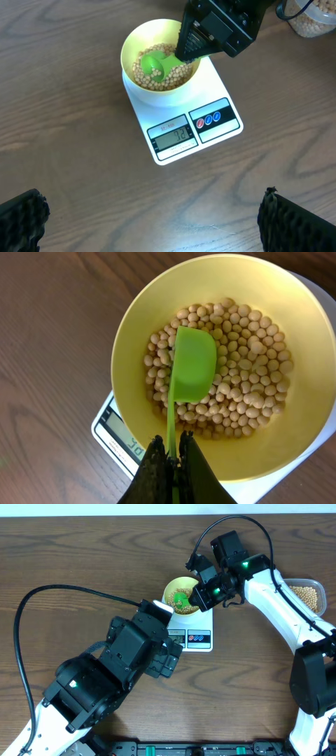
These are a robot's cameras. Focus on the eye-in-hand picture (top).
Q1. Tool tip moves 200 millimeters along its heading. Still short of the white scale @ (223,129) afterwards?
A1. Yes

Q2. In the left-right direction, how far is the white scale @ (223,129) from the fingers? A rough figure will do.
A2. The lateral shift required before the jaws line up with the white scale @ (223,129) is 109 millimeters right.

